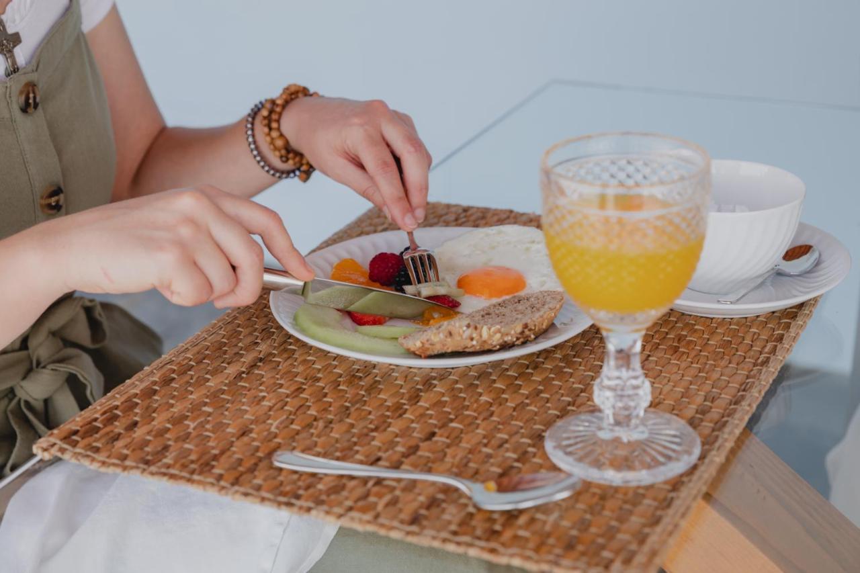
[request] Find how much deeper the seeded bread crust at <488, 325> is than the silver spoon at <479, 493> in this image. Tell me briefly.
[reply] About 4.6 in.
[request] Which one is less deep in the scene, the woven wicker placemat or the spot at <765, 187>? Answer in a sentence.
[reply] The woven wicker placemat is closest.
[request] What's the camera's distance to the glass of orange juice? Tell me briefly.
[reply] Close to 28.9 in.
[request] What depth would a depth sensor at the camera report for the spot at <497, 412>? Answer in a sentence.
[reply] It's about 31.8 in away.
